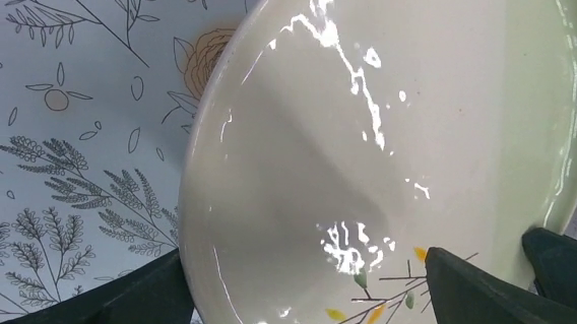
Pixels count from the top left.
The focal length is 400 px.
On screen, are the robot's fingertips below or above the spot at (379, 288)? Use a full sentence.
In the picture, the robot's fingertips are above the spot at (379, 288).

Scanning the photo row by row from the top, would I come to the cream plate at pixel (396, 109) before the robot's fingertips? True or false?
True.

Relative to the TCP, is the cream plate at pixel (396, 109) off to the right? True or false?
true

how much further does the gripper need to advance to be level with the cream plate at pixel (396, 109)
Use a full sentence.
To be level with the cream plate at pixel (396, 109), the gripper must still advance 37 mm.

